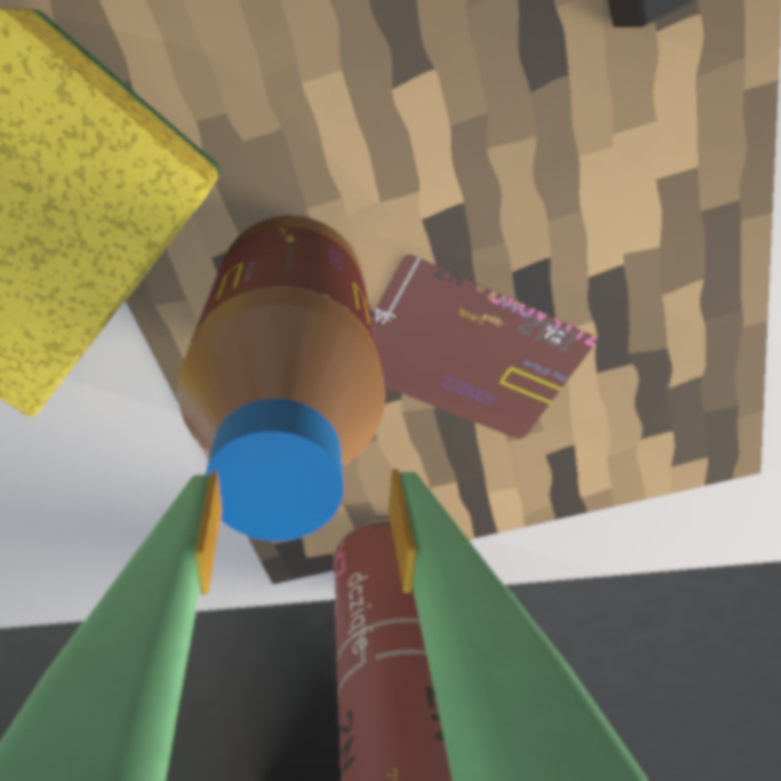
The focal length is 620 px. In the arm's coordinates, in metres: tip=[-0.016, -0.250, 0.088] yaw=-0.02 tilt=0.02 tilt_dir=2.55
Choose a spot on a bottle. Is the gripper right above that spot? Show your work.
Bottle: pixel (283, 376)
Going straight down, the gripper lands at: (305, 467)
Error right in the picture ≈ -0.005 m
Error up in the picture ≈ 0.011 m
Picture right, in the arm's axes = (cos(yaw), sin(yaw)) = (cos(-0.02), sin(-0.02)) = (1.000, -0.020)
Picture up, in the arm's axes = (-sin(yaw), cos(yaw)) = (0.020, 1.000)
Move = error right * picture right + error up * picture up = -0.005 * (1.000, -0.020) + 0.011 * (0.020, 1.000) = (-0.005, 0.011) m
Goal = tip + move = (-0.016, -0.250) + (-0.005, 0.011) = (-0.021, -0.239) m
Distance to move = sqrt((-0.005)^2 + 0.011^2) = 0.012 m
Lined up (within 0.02 m)? 0.012 < 0.02, so yes
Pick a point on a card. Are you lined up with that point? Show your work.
Card: pixel (472, 349)
Going straight down, the gripper lands at: (305, 467)
Error right in the picture ≈ 0.065 m
Error up in the picture ≈ -0.032 m (as if seen from straight overhead; perspective puts the point's pixel above the landing spot)
Picture right, in the arm's axes = (cos(yaw), sin(yaw)) = (cos(-0.02), sin(-0.02)) = (1.000, -0.020)
Picture up, in the arm's axes = (-sin(yaw), cos(yaw)) = (0.020, 1.000)
Move = error right * picture right + error up * picture up = 0.065 * (1.000, -0.020) + (-0.032) * (0.020, 1.000) = (0.064, -0.033) m
Goal = tip + move = (-0.016, -0.250) + (0.064, -0.033) = (0.048, -0.283) m
Distance to move = sqrt(0.064^2 + (-0.033)^2) = 0.072 m
Lined up (within 0.02 m)? 0.072 >= 0.02, so no
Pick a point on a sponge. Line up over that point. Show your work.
Sponge: pixel (26, 212)
Going straight down, the gripper lands at: (305, 467)
Error right in the picture ≈ -0.087 m
Error up in the picture ≈ 0.031 m
Picture right, in the arm's axes = (cos(yaw), sin(yaw)) = (cos(-0.02), sin(-0.02)) = (1.000, -0.020)
Picture up, in the arm's axes = (-sin(yaw), cos(yaw)) = (0.020, 1.000)
Move = error right * picture right + error up * picture up = -0.087 * (1.000, -0.020) + 0.031 * (0.020, 1.000) = (-0.086, 0.033) m
Goal = tip + move = (-0.016, -0.250) + (-0.086, 0.033) = (-0.102, -0.217) m
Distance to move = sqrt((-0.086)^2 + 0.033^2) = 0.092 m
Already lined up (within 0.02 m)? 0.092 >= 0.02, so no
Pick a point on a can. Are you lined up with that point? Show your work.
Can: pixel (383, 667)
Going straight down, the gripper lands at: (305, 467)
Error right in the picture ≈ 0.026 m
Error up in the picture ≈ -0.120 m
Picture right, in the arm's axes = (cos(yaw), sin(yaw)) = (cos(-0.02), sin(-0.02)) = (1.000, -0.020)
Picture up, in the arm's axes = (-sin(yaw), cos(yaw)) = (0.020, 1.000)
Move = error right * picture right + error up * picture up = 0.026 * (1.000, -0.020) + (-0.120) * (0.020, 1.000) = (0.024, -0.121) m
Goal = tip + move = (-0.016, -0.250) + (0.024, -0.121) = (0.008, -0.371) m
Distance to move = sqrt(0.024^2 + (-0.121)^2) = 0.123 m
Lined up (within 0.02 m)? 0.123 >= 0.02, so no
